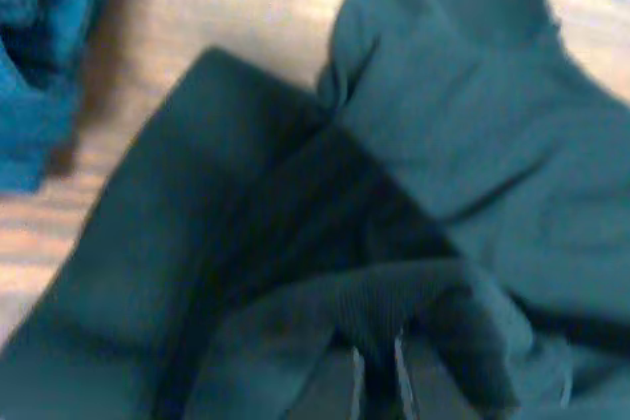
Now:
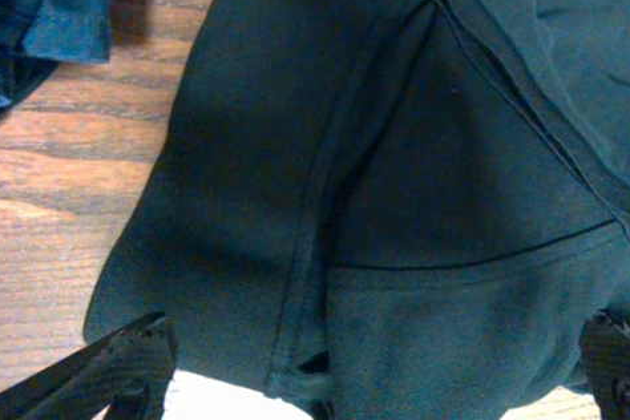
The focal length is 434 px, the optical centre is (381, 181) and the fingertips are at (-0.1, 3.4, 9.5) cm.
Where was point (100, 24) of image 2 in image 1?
[37, 168]
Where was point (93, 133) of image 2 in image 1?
[12, 245]
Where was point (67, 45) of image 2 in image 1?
[6, 183]
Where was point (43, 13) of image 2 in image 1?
out of view
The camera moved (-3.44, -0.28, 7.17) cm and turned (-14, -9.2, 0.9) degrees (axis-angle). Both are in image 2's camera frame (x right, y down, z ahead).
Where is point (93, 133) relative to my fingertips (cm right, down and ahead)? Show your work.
Same point in image 1: (12, 245)
Lens distortion: small, but the parallax is too slight for a reliable depth
Depth by eye ≈ 15.7 cm
Right of the camera ≈ -10.6 cm
Down from the camera ≈ -1.8 cm
From the fingertips = (right, down, depth) − fingertips = (-10.6, -1.8, 15.7) − (-0.1, 3.4, 9.5) = (-10.5, -5.2, 6.2) cm
Between the fingers? no
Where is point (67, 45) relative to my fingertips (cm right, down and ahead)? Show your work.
Same point in image 1: (6, 183)
Lens distortion: small
With the camera's turn undone = (6, 183) rotated by (14, 9.2, -0.9) degrees = (106, 86)
Parallax in y = 86 − 45 = 41 px
Pixels from centre = 86 − 181 = -95 px
Depth = (focal length × move down − pixels from centre × move ahead) / parallax = (434 × (-0.28) − (-95) × 7.17) / 41 = (-121.52 − (-681.15)) / 41 = 559.63 / 41 = 13.6 cm
Right of the camera ≈ -10.0 cm
Down from the camera ≈ -4.3 cm
From the fingertips = (right, down, depth) − fingertips = (-10.0, -4.3, 13.6) − (-0.1, 3.4, 9.5) = (-9.9, -7.7, 4.1) cm
Between the fingers? no
